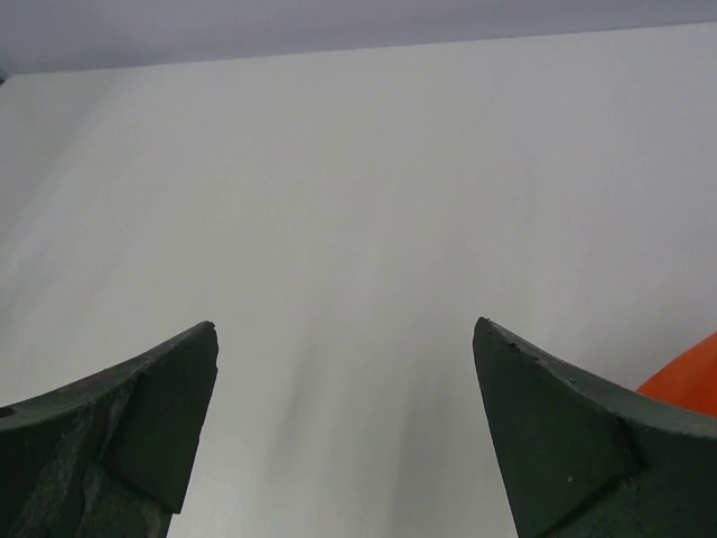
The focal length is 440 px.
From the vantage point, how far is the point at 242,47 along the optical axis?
0.57 metres

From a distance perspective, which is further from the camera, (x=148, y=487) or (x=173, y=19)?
(x=173, y=19)

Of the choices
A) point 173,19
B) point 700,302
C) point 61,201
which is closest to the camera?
point 700,302

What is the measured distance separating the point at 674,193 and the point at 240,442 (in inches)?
14.00

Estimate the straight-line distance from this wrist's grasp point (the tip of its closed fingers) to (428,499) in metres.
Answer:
0.16

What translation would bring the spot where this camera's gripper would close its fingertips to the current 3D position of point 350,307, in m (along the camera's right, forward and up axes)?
(-0.003, 0.183, -0.006)

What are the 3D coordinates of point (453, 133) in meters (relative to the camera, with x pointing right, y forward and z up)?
(0.086, 0.400, 0.127)

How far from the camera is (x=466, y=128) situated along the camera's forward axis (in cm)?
39.9

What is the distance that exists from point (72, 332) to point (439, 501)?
1.133 ft

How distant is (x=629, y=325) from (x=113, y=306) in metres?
0.41

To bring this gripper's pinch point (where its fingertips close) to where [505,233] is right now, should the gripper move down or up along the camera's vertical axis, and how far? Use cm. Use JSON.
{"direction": "up", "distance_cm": 5.0}

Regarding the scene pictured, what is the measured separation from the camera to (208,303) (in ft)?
1.21

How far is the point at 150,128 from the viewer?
0.54m

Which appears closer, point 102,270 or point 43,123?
point 102,270

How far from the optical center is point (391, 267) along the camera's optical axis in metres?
0.34

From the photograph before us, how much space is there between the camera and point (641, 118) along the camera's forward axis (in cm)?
35.6

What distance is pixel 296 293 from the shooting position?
0.35 metres

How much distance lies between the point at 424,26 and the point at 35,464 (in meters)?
0.53

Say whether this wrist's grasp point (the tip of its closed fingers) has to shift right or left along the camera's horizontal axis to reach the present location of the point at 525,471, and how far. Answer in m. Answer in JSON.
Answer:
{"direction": "right", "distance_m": 0.045}

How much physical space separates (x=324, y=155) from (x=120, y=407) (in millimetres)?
371

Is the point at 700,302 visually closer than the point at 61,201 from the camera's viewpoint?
Yes

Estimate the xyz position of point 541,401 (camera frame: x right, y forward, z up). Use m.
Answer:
(0.041, 0.098, -0.029)

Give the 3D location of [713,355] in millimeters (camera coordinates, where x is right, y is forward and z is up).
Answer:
(157, 192, -37)

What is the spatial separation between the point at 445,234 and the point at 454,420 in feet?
0.47

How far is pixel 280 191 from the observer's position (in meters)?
0.42

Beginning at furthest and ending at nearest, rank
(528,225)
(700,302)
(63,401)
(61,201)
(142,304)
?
(61,201) → (142,304) → (528,225) → (700,302) → (63,401)

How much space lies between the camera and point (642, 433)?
0.07 metres
